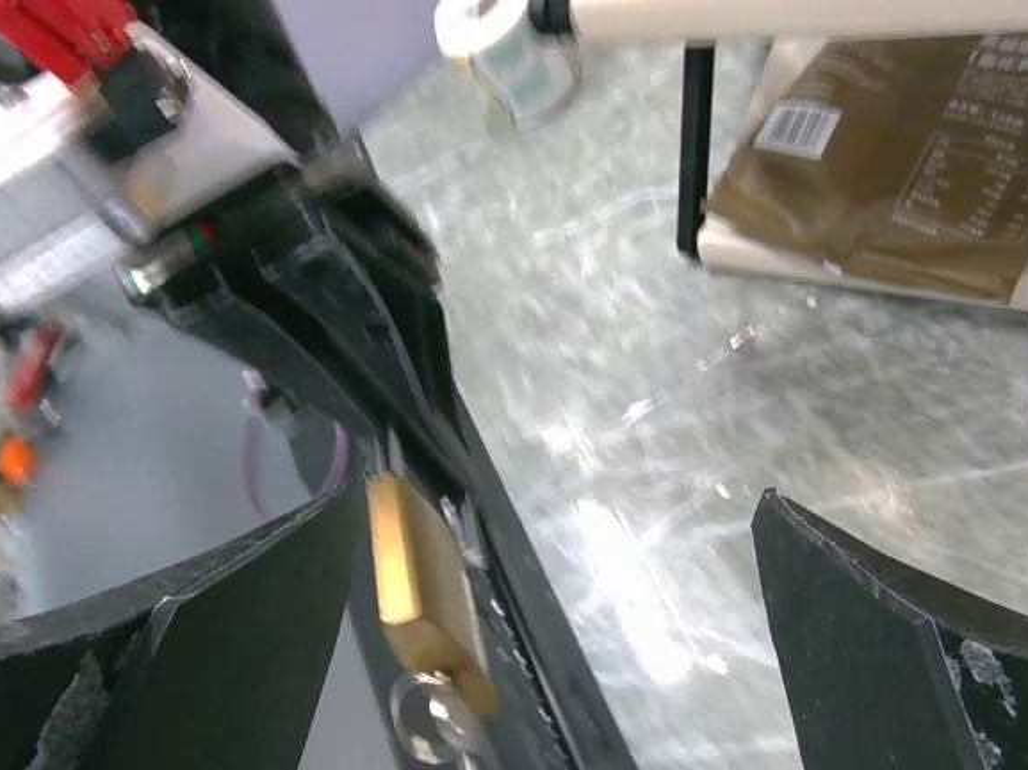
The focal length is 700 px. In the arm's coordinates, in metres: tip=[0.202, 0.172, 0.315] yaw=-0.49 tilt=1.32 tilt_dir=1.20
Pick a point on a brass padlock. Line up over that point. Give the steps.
Brass padlock: pixel (428, 614)
Where the gripper would land: (803, 654)
Error right in the image ≈ -0.048 m
Error up in the image ≈ -0.014 m, ignoring height (the point only appears above the landing spot because of the viewpoint)
Image right, in the arm's axes = (cos(yaw), sin(yaw)) = (cos(-0.49), sin(-0.49)) = (0.882, -0.471)
Image up, in the arm's axes = (-sin(yaw), cos(yaw)) = (0.471, 0.882)
Move = error right * image right + error up * image up = -0.048 * (0.882, -0.471) + (-0.014) * (0.471, 0.882) = (-0.049, 0.010) m
Goal = tip + move = (0.202, 0.172) + (-0.049, 0.010) = (0.153, 0.182) m
Distance to move = sqrt((-0.049)^2 + 0.010^2) = 0.050 m
Lined up before moving (within 0.02 m)? 0.050 >= 0.02, so no
